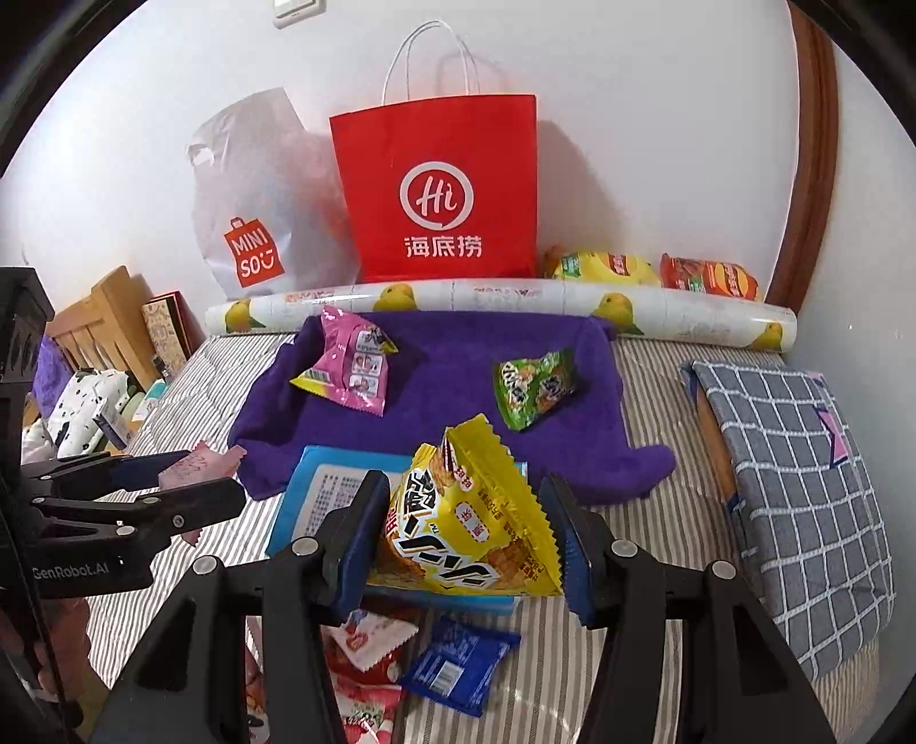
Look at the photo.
With pixel x growing to the right, is the x of the dark blue wrapper minus the x of the blue tissue pack positive or negative? Return JSON.
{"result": "positive"}
For the pink pouch and the dark blue wrapper to be equally far from the camera by moving only the pink pouch, should the pink pouch go away from the camera or toward the camera? Return JSON.
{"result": "toward the camera"}
If the camera were focused on the blue tissue pack, would switching to the pink pouch mean focusing farther away? Return JSON.
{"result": "yes"}
Counting the dark blue wrapper and the blue tissue pack, how many lie further right in the image than the blue tissue pack: none or one? Return JSON.
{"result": "one"}
